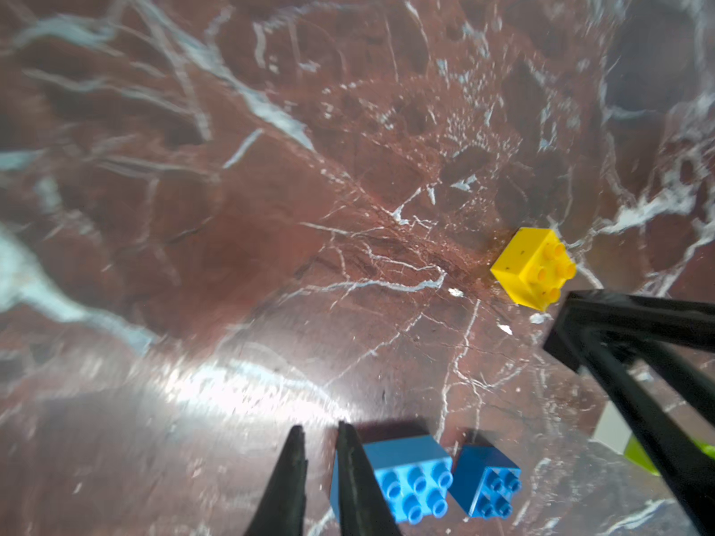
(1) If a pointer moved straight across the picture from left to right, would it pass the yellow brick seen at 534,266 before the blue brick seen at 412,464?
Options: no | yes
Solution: no
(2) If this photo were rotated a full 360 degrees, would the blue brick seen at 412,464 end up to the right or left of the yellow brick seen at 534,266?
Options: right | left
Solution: left
